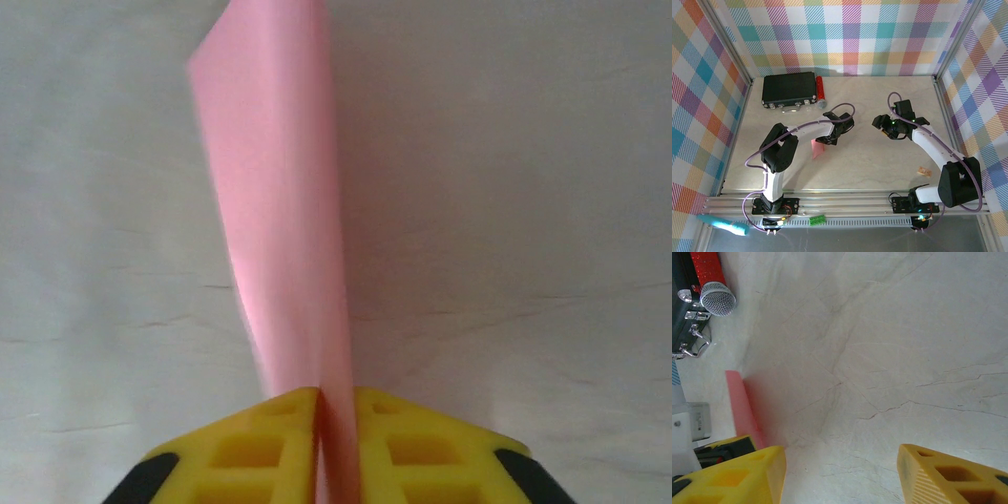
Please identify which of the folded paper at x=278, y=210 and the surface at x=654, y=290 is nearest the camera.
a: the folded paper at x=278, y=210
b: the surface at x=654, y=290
b
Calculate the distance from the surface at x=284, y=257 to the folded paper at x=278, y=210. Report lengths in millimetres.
16 mm
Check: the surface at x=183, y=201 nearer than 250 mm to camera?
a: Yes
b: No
a
